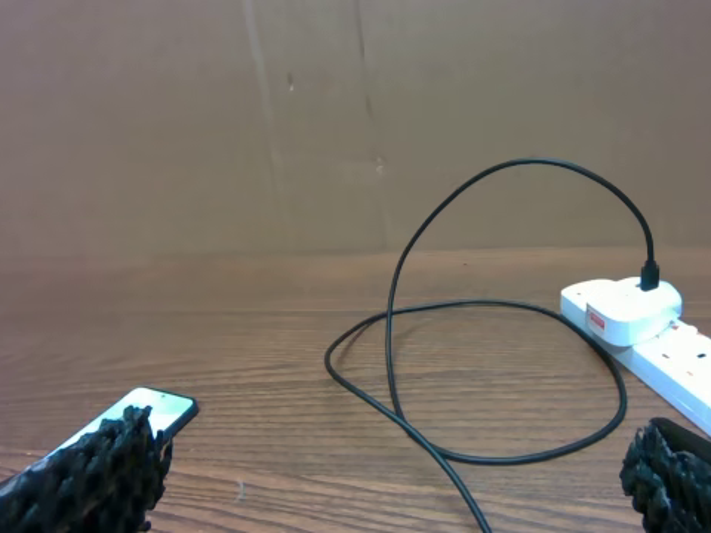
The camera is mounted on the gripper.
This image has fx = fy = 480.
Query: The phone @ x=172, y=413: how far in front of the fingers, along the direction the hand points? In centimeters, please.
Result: 22.7 cm.
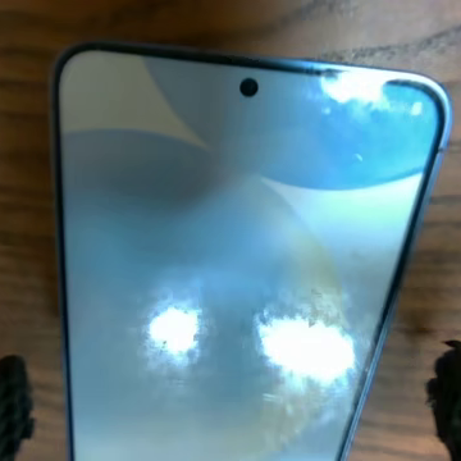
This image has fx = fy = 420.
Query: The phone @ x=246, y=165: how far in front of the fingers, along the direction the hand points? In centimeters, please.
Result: 1.4 cm.
